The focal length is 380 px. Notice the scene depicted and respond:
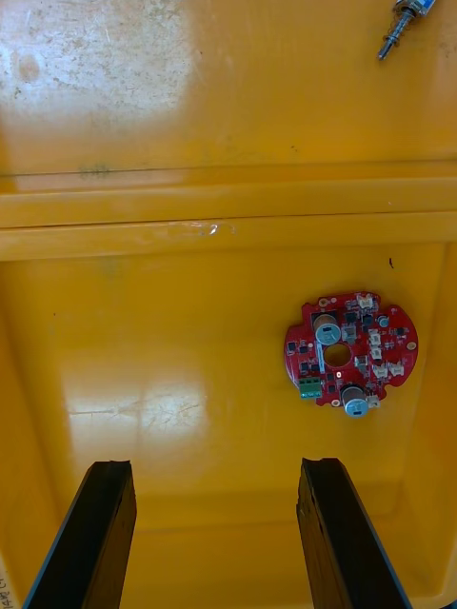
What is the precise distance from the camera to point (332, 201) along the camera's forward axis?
169 mm

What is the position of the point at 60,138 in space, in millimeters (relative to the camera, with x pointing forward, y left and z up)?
(214, 92, 91)

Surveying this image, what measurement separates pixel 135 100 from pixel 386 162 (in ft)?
0.498

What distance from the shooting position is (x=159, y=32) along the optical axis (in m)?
0.197

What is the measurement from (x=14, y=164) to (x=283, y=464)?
0.966 feet

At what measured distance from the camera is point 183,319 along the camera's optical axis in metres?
0.259

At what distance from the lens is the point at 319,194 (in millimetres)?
168

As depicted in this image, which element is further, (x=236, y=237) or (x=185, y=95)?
(x=185, y=95)

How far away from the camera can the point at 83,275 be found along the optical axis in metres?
0.245

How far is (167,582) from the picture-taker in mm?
307

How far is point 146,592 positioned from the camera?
304 mm

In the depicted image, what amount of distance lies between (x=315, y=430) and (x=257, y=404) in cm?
5.5

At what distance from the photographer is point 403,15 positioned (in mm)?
190

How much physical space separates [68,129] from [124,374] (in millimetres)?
165

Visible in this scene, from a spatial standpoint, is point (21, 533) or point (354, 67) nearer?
point (354, 67)

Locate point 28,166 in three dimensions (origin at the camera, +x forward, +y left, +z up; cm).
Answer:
(21.9, 11.3, 7.6)

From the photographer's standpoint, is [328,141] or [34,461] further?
[34,461]

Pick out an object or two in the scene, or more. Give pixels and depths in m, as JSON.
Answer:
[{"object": "round red circuit board", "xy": [351, 354], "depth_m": 0.263}]
